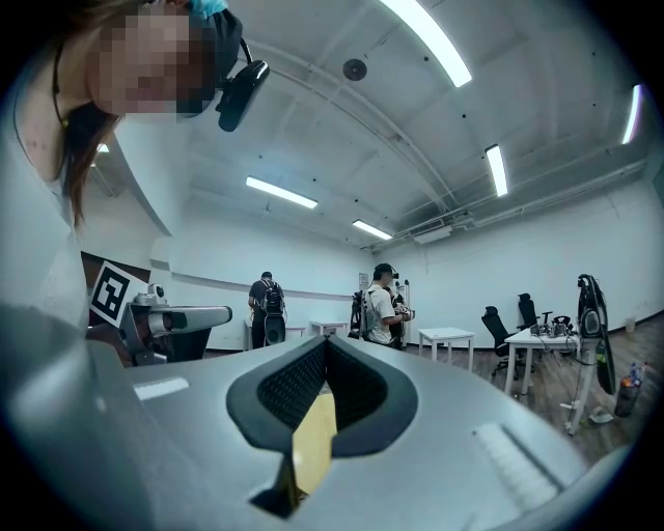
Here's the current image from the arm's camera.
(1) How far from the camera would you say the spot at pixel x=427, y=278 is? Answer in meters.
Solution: about 3.43 metres
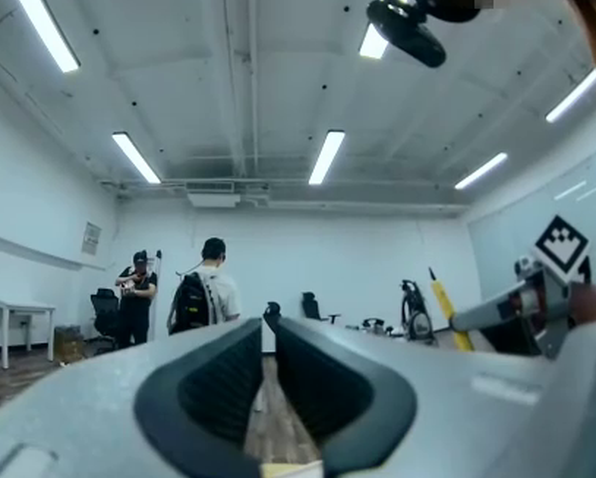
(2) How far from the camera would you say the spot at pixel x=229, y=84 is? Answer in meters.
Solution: about 1.90 metres
